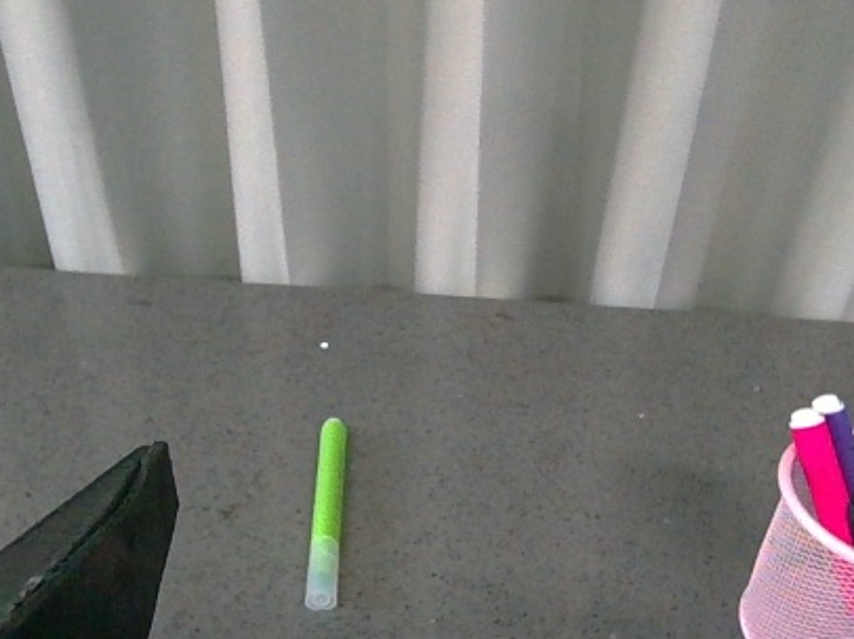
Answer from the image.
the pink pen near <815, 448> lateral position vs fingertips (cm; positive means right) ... +16.2
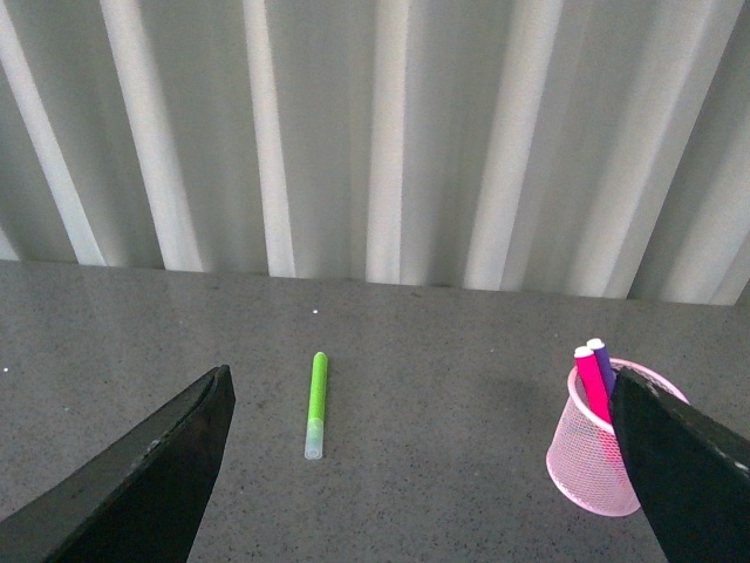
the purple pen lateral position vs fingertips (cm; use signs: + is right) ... +17.2
